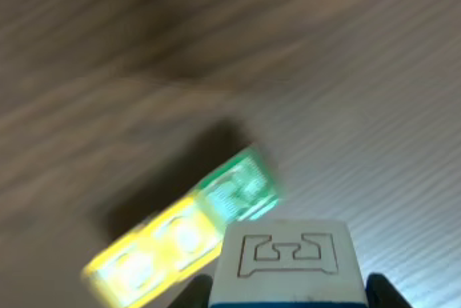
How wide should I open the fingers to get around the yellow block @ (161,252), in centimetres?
3.0 cm wide.
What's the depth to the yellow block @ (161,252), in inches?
Roughly 7.7 in from the viewpoint.
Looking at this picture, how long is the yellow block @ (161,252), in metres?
Approximately 0.061 m.
